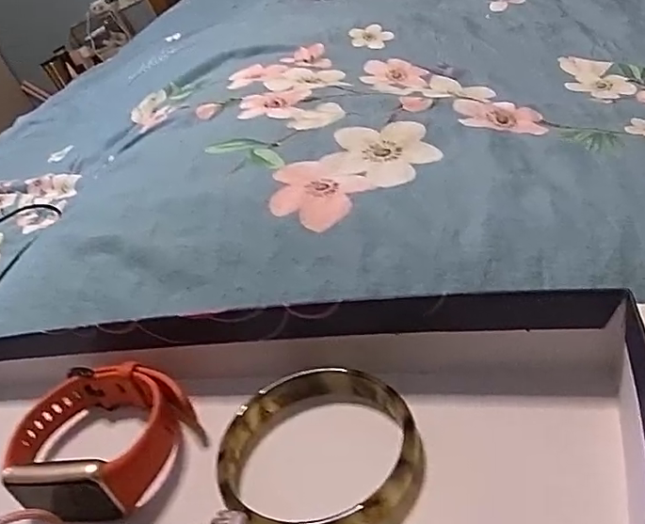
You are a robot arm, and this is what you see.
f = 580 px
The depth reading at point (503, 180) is 397 mm.
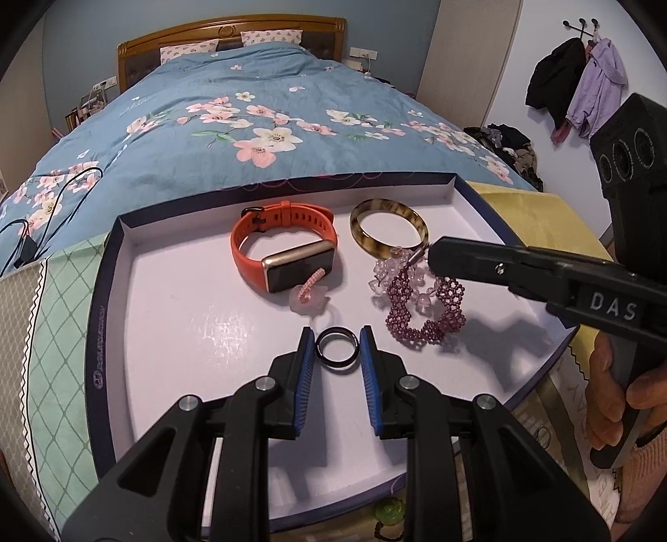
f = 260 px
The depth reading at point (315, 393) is 114 mm.
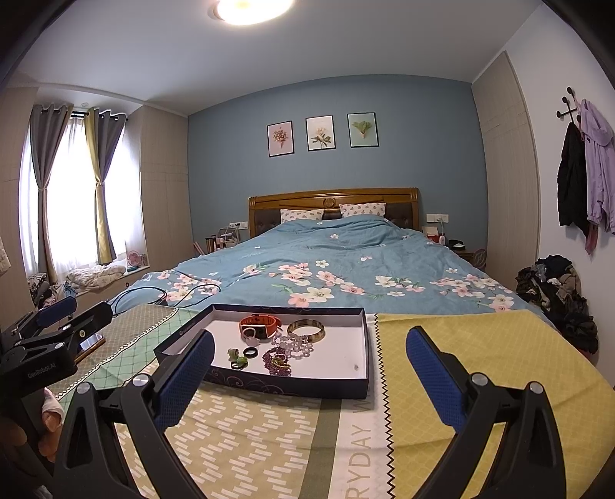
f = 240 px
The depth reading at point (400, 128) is 2017 mm.
